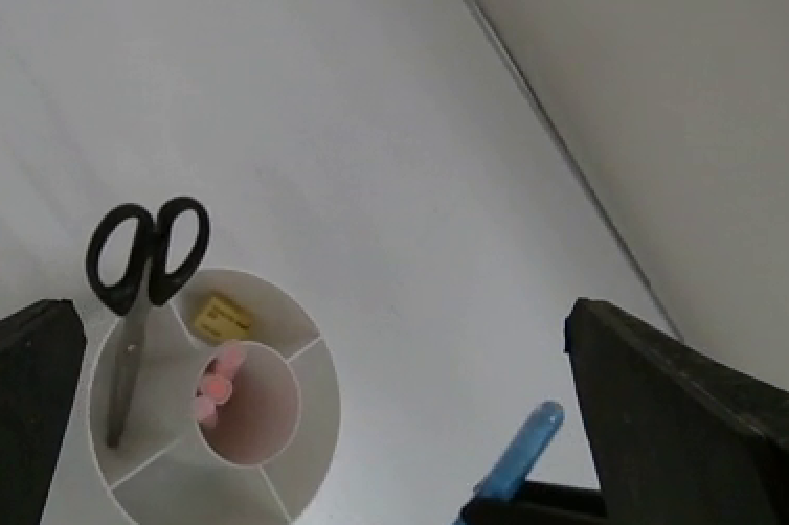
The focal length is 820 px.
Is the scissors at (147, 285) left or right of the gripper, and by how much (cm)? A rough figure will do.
10 cm to the left, roughly.

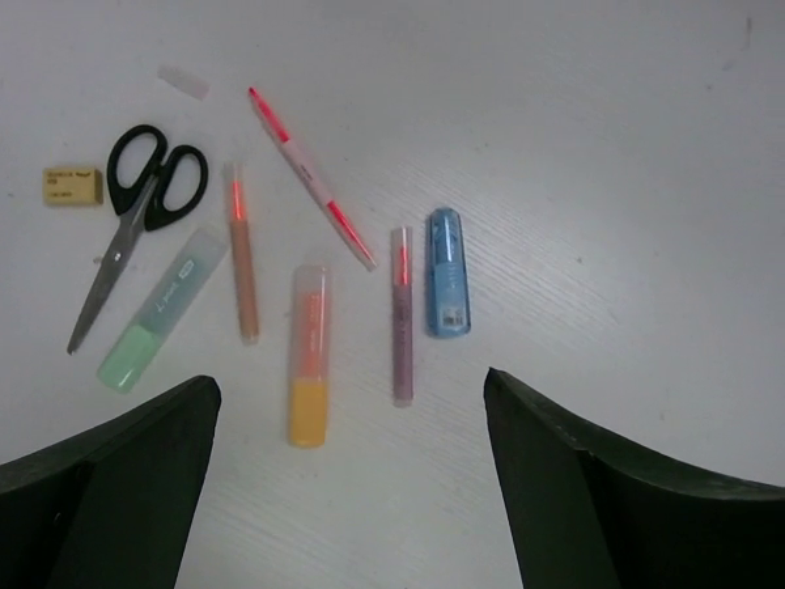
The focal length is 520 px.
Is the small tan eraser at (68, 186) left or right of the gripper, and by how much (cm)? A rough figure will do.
18 cm to the left, roughly.

